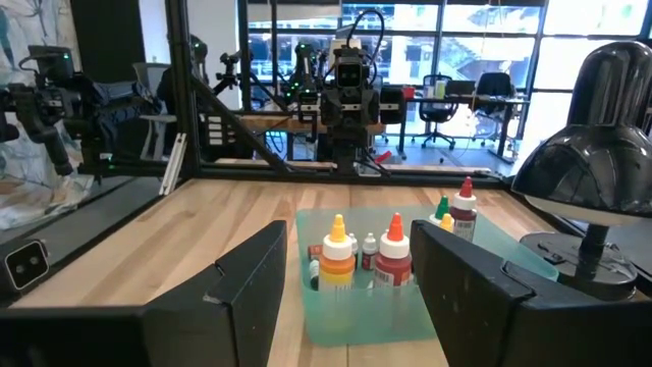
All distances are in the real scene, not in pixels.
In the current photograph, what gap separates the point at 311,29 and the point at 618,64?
3762 millimetres

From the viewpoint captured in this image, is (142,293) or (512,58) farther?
(512,58)

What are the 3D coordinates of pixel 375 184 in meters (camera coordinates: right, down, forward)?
(0.117, 0.003, 0.771)

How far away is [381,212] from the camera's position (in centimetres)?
46.2

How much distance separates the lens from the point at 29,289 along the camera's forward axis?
373 millimetres

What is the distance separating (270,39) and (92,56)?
1.626 meters

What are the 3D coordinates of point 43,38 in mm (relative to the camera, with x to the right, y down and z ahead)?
(-1859, -952, 2173)

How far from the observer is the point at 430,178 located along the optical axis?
0.780 meters

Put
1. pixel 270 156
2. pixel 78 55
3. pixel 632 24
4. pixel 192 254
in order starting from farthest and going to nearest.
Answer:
1. pixel 632 24
2. pixel 78 55
3. pixel 270 156
4. pixel 192 254

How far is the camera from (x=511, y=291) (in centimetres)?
6.5

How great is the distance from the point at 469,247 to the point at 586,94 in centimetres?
33.0

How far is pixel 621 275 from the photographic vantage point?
38.4 cm

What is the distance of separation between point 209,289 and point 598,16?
16.824 ft

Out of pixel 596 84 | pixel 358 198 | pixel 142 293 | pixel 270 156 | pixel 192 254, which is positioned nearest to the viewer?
pixel 596 84

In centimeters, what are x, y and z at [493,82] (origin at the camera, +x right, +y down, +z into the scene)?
(201.3, -119.7, 393.7)

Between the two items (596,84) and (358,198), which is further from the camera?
(358,198)

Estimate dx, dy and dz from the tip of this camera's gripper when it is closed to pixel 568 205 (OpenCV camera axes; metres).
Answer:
(0.218, 0.003, 0.198)

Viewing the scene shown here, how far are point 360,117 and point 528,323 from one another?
1.788ft

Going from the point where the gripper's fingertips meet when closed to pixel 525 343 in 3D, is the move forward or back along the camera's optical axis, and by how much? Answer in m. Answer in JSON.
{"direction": "back", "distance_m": 0.050}

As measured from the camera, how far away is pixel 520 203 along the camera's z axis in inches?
26.73

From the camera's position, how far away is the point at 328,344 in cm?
31.1

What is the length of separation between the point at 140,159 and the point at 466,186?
761mm

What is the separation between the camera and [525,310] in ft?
0.195

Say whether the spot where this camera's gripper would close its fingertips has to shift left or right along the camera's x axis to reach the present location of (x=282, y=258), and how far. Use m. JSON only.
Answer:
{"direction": "left", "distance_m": 0.023}

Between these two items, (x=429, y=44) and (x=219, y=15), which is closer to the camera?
(x=219, y=15)

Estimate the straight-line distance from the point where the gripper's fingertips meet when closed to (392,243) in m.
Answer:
0.210

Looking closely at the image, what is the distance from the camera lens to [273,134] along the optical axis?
6.390ft
